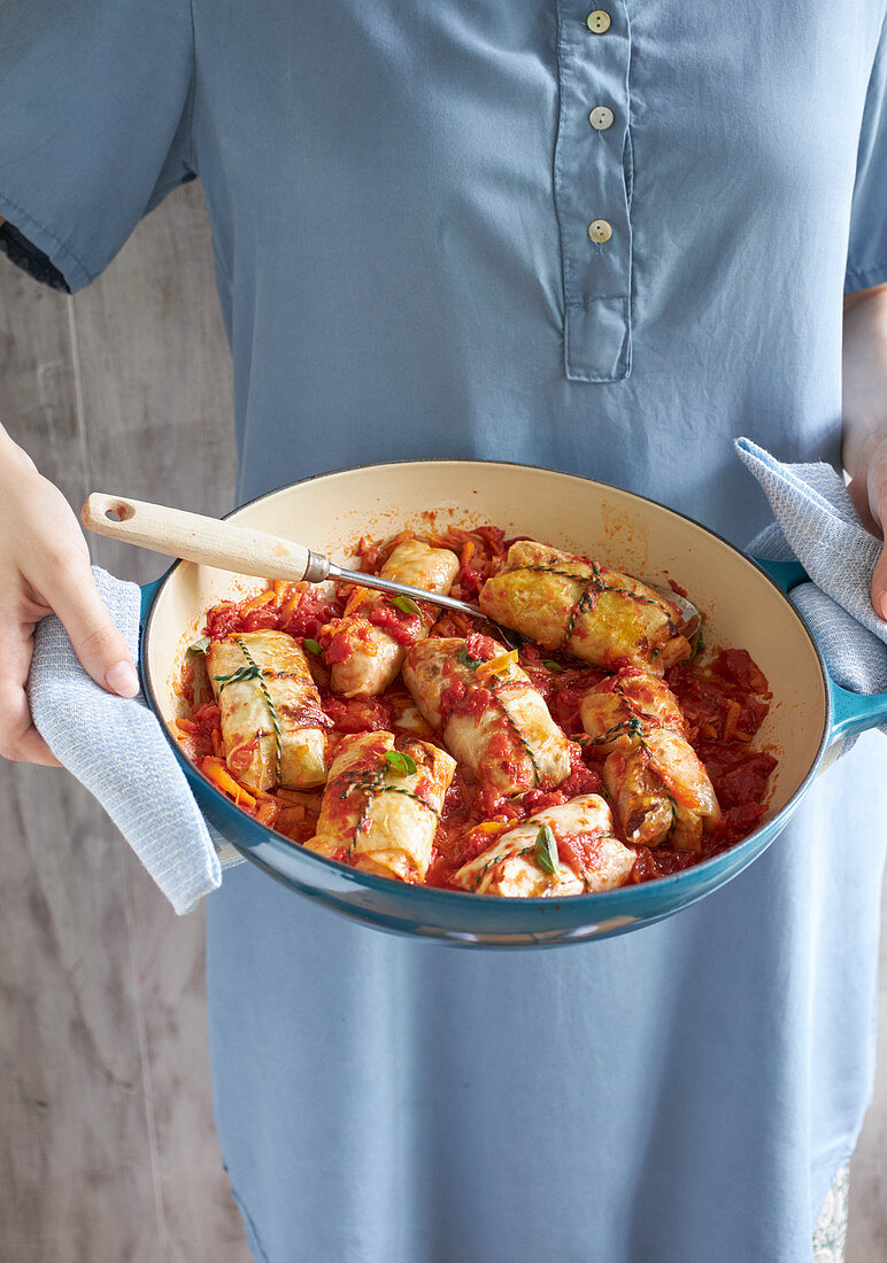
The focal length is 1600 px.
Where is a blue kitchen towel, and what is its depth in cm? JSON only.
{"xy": [124, 756], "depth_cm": 64.0}
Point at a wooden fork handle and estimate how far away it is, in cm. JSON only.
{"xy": [201, 540], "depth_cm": 70.8}
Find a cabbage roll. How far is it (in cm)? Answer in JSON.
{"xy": [584, 610], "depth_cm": 76.9}
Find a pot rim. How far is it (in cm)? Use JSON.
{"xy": [468, 893], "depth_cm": 60.3}
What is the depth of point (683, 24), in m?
0.77
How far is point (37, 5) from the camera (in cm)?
78.0
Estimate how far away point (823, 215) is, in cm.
80.2
